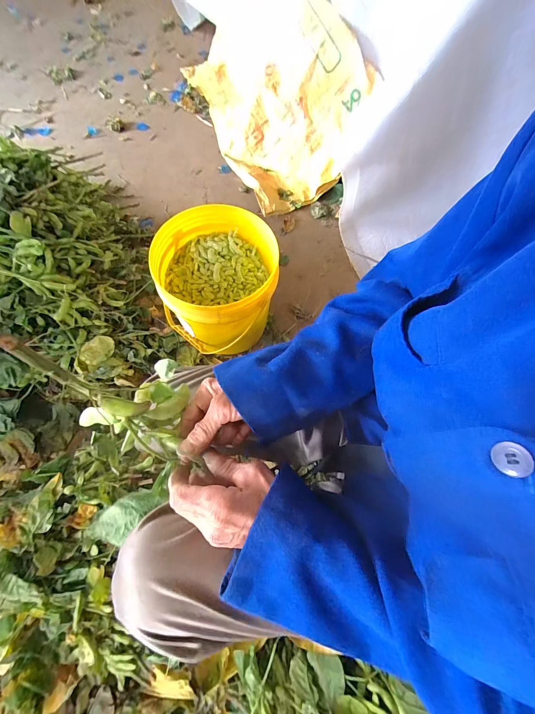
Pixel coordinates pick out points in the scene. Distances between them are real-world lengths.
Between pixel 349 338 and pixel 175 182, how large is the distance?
1049mm

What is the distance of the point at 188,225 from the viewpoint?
0.62m

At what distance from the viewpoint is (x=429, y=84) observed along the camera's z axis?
0.61m

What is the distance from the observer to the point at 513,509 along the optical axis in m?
0.15

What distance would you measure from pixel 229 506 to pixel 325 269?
0.81m

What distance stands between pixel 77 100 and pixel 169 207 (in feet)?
2.77

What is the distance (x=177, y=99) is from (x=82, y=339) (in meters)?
1.23

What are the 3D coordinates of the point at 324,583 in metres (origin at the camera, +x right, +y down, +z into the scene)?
(0.046, 0.182, 0.238)

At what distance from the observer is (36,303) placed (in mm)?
629

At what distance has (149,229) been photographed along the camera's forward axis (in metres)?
0.92

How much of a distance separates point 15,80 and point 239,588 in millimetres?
2106

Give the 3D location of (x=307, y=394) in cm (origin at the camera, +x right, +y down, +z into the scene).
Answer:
(4.0, 3.8, 29.7)

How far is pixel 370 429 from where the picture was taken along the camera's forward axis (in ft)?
1.06

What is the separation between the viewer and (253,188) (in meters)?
1.00

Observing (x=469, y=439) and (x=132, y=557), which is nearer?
(x=469, y=439)

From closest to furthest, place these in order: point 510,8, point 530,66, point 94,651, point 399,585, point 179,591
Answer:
point 399,585, point 179,591, point 94,651, point 510,8, point 530,66

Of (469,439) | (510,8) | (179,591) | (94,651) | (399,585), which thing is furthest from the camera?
(510,8)

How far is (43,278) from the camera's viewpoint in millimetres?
619

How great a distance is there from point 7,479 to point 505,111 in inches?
55.39

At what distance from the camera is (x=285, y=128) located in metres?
0.99

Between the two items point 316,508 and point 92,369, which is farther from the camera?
point 92,369

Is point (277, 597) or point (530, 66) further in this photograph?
point (530, 66)

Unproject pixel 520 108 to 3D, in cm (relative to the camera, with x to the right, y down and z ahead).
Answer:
(60.5, -59.3, 70.4)
